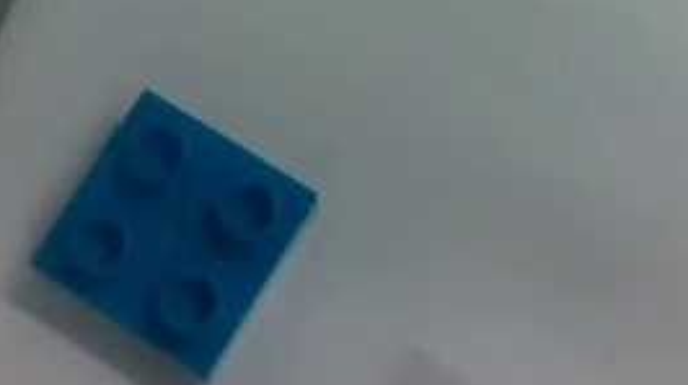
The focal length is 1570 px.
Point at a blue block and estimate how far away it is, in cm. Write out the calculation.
Position in the image: (174, 236)
Edges: (116, 323), (232, 140)
Size in the image = sqrt((232 - 116)**2 + (323 - 140)**2) = 217 px
True size ~ 3.1 cm
Depth = focal length * true size / size in the image = 1570 * 3.1 / 217 = 22.4 cm
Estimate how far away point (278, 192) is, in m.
0.231
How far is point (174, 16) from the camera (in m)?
0.251
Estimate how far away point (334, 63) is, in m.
0.249
